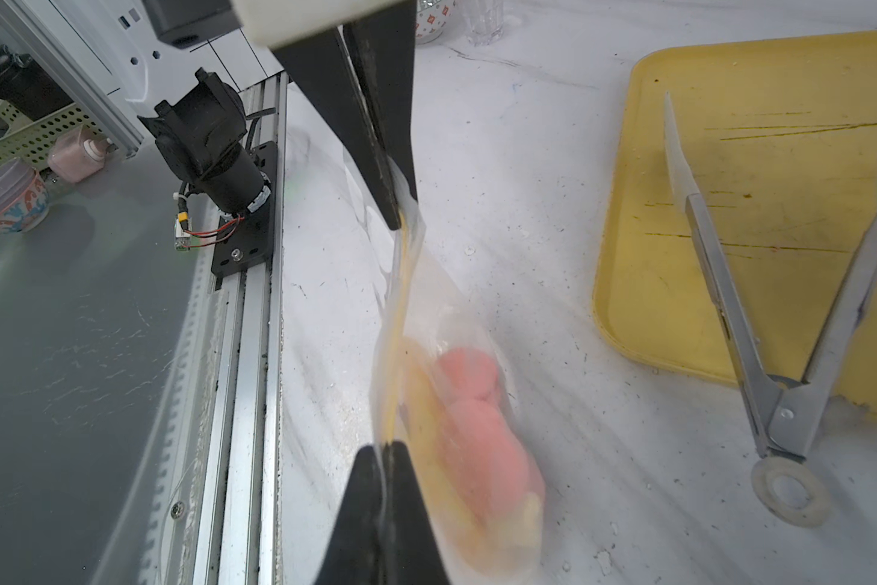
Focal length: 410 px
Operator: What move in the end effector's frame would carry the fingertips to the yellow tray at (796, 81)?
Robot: Right by 33.4 cm; up by 4.7 cm; forward by 28.5 cm
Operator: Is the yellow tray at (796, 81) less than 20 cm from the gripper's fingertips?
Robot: No
